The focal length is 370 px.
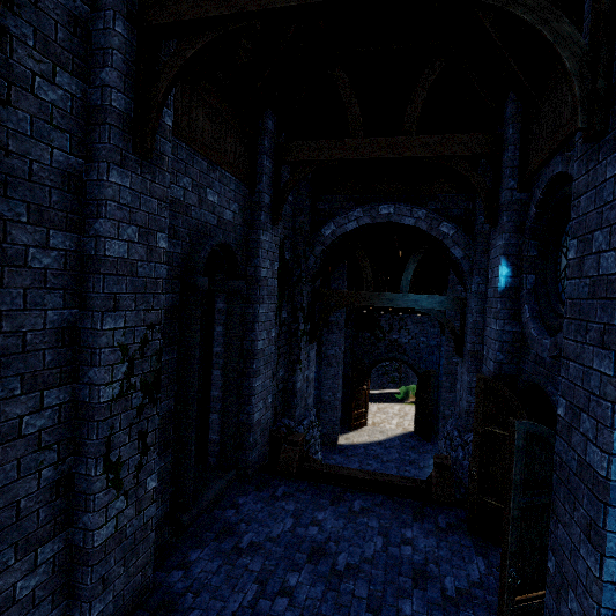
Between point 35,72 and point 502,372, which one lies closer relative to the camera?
point 35,72

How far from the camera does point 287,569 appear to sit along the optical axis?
528 cm

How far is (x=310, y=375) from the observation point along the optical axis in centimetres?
1167

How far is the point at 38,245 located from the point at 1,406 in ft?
4.61

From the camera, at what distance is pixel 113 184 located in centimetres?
381

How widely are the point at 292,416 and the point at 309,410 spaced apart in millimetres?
1308

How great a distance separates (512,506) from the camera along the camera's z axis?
12.6 ft

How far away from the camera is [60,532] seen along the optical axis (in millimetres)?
3873

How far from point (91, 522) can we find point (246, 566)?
2414 mm

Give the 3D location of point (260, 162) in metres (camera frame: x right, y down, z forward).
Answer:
(-0.93, -2.92, 7.37)

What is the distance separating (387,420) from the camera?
20.6m

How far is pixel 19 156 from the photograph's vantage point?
3208 millimetres

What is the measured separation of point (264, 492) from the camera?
7213mm

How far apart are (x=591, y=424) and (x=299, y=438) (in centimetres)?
586

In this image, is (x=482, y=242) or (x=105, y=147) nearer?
(x=105, y=147)

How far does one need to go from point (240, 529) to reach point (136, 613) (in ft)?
5.98

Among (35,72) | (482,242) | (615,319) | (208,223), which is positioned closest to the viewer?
(615,319)

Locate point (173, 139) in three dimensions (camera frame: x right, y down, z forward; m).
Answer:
(-1.81, -2.31, 5.08)

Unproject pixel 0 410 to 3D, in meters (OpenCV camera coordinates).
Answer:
(-2.56, 0.85, 3.23)

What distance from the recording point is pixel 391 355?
1882 cm

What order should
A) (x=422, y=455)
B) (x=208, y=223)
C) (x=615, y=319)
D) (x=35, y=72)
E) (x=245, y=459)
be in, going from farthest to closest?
1. (x=422, y=455)
2. (x=245, y=459)
3. (x=208, y=223)
4. (x=35, y=72)
5. (x=615, y=319)

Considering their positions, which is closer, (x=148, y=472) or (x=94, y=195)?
(x=94, y=195)

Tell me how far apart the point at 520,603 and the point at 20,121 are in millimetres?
6712
